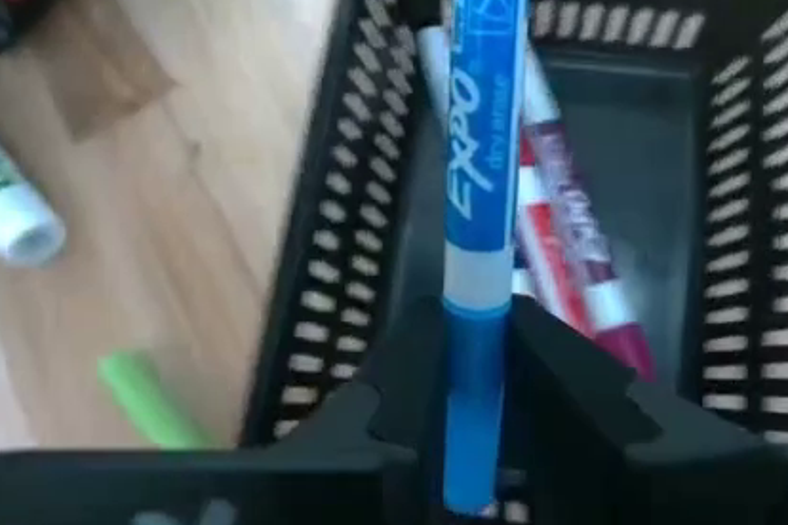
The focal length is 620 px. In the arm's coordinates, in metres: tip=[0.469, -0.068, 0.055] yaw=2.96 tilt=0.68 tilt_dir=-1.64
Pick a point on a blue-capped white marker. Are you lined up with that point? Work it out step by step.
Blue-capped white marker: pixel (474, 151)
Going straight down, the gripper lands at: (476, 317)
Error right in the picture ≈ 0.001 m
Error up in the picture ≈ 0.017 m
Picture right, in the arm's axes = (cos(yaw), sin(yaw)) = (cos(2.96), sin(2.96)) = (-0.984, 0.181)
Picture up, in the arm's axes = (-sin(yaw), cos(yaw)) = (-0.181, -0.984)
Move = error right · picture right + error up · picture up = 0.001 · (-0.984, 0.181) + 0.017 · (-0.181, -0.984) = (-0.004, -0.017) m
New position = tip + move = (0.469, -0.068) + (-0.004, -0.017) = (0.465, -0.085) m
Length of the move = √((-0.004)² + (-0.017)²) = 0.017 m
Lined up (within 0.02 m)? 0.017 < 0.02, so yes
